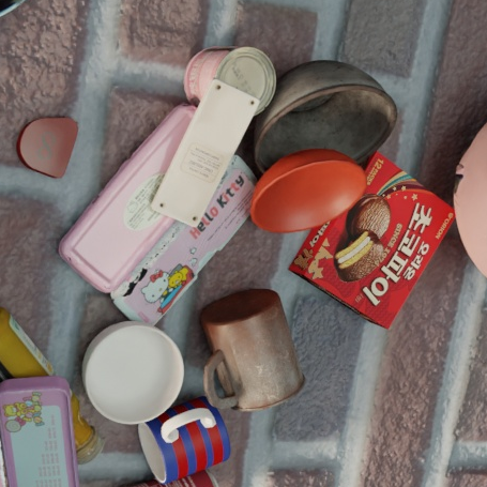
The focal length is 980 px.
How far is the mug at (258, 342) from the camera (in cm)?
103.9
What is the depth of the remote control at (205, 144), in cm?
93.8
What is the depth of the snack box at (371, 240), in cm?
109.4
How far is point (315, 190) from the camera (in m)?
0.991
